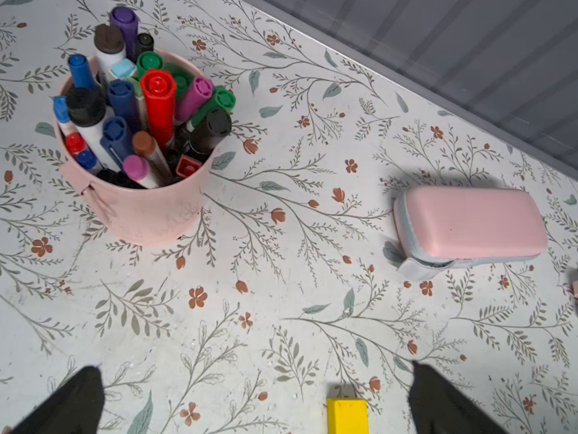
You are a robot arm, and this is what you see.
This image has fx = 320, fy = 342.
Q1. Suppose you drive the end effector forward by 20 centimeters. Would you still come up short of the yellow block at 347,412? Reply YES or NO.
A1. NO

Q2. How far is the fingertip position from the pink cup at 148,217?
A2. about 13.6 centimeters

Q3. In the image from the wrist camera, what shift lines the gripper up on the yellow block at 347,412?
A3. 7.3 centimeters to the right, 16.4 centimeters down

